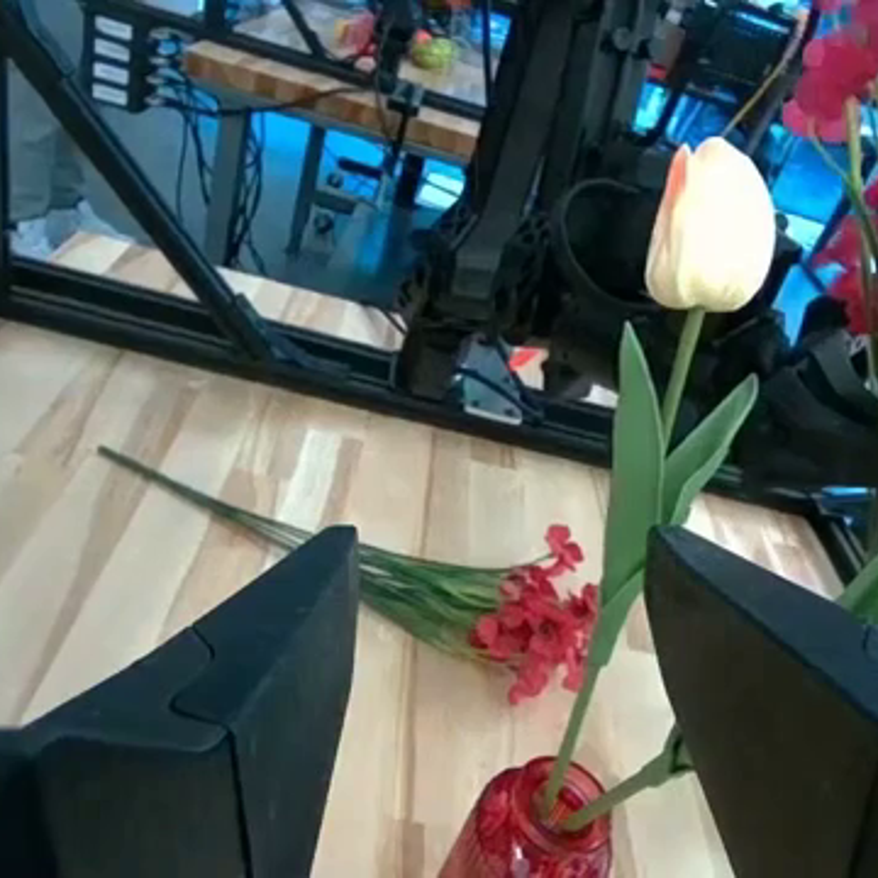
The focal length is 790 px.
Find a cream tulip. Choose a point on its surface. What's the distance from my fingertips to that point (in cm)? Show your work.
Where the fingertips would meet: at (524, 565), depth ≈ 10.9 cm
Cream tulip: at (713, 230), depth ≈ 21.2 cm
Ahead = object depth - fingertip depth = 21.2 - 10.9 = 10.3 cm
Right of the fingertips ≈ 6.1 cm
Down from the fingertips ≈ -7.2 cm
Total distance = √(ahead² + right² + down²) = √(10.3² + 6.1² + (-7.2)²) = 14.0 cm
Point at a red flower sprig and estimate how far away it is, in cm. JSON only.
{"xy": [530, 635], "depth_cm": 46.0}
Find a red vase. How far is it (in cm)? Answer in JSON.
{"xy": [513, 845], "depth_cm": 26.6}
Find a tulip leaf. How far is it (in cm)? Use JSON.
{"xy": [691, 464], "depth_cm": 24.8}
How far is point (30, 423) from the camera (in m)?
0.537
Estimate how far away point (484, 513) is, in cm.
59.1
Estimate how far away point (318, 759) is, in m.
0.081
